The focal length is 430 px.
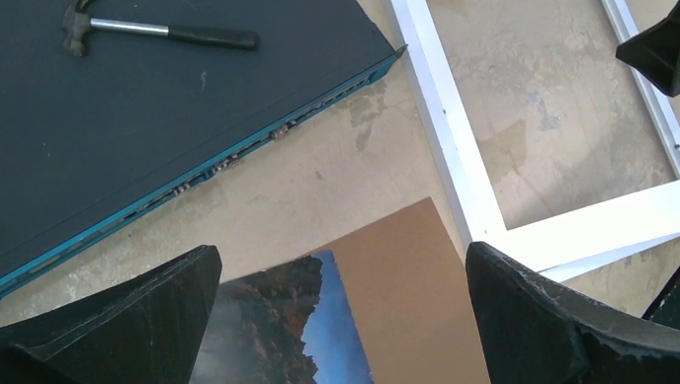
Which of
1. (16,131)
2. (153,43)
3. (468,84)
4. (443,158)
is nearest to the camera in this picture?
(16,131)

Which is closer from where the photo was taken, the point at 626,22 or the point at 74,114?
the point at 74,114

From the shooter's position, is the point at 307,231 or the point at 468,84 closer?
the point at 307,231

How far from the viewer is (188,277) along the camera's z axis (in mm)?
123

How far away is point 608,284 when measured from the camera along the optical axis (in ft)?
1.60

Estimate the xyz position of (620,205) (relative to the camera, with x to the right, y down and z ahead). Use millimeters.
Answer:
(295, 15, 427)

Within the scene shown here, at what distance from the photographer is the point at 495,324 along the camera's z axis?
117mm

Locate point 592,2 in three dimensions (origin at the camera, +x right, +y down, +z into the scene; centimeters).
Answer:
(36.2, -27.1, 57.5)

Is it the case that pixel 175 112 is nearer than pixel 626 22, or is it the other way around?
pixel 175 112

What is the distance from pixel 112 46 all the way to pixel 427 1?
14.19 inches

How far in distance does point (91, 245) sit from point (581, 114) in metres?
0.58

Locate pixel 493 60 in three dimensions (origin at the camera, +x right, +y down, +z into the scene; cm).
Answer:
(19.6, -16.7, 52.4)

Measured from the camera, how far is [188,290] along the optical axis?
0.406ft

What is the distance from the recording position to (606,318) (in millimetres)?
79

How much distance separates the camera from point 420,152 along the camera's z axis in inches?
18.84

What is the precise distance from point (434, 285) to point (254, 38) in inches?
12.21

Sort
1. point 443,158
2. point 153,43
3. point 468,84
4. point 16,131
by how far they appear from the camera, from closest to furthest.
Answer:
point 16,131, point 153,43, point 443,158, point 468,84

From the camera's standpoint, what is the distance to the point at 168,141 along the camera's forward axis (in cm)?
38.8

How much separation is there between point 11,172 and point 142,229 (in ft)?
0.36

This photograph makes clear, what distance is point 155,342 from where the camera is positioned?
105mm

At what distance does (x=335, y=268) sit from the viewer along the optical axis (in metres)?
0.43

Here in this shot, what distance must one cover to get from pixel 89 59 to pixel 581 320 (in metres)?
0.44

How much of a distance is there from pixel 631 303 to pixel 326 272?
37.1 centimetres
